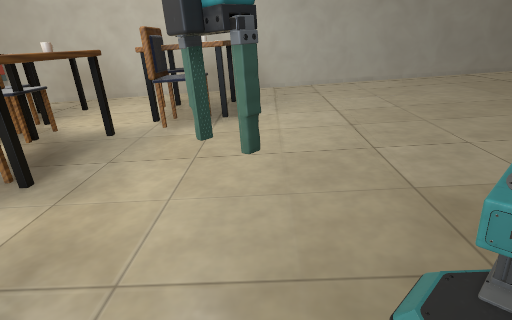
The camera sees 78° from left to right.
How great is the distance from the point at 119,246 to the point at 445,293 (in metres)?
1.090

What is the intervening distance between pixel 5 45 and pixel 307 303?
6205mm

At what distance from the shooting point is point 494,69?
4.873 meters

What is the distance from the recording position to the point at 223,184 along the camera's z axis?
1.697m

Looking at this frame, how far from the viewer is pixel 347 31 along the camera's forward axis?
474.7 cm

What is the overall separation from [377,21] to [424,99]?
193.3 cm

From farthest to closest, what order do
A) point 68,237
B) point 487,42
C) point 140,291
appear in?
point 487,42 > point 68,237 > point 140,291

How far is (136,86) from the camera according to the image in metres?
5.139

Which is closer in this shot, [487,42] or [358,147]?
[358,147]

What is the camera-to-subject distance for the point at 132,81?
5113mm

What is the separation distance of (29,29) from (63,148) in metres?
3.570

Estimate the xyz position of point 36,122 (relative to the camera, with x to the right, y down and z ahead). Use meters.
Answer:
(-2.487, -0.425, 3.560)

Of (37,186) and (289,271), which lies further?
(37,186)

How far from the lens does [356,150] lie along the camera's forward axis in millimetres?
2044

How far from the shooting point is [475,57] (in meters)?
4.820

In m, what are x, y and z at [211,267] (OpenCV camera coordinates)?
(-0.152, 0.366, 1.071)

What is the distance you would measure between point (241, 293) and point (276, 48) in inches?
176.02

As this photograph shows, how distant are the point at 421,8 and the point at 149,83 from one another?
4.057 m

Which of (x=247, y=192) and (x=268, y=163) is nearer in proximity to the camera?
(x=247, y=192)

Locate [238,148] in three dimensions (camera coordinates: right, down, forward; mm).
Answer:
(-126, -83, 2257)

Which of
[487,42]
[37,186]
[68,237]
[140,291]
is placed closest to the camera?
[140,291]

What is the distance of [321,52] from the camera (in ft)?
15.958

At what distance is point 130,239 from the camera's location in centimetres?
126.5
